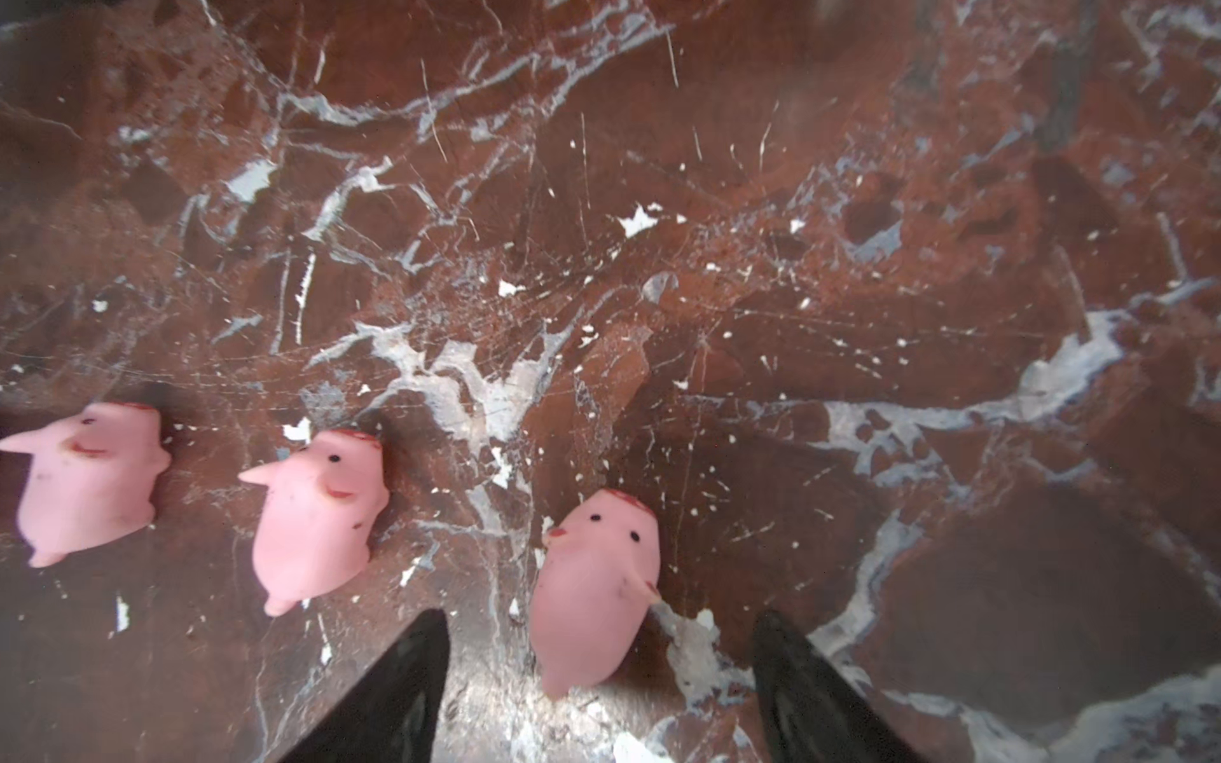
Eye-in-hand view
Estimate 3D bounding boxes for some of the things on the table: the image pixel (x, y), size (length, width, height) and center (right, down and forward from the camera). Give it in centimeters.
- pink pig toy: [322, 503]; [4.5, 3.4, 2.7]; [-8.6, 3.8, 13.1] cm

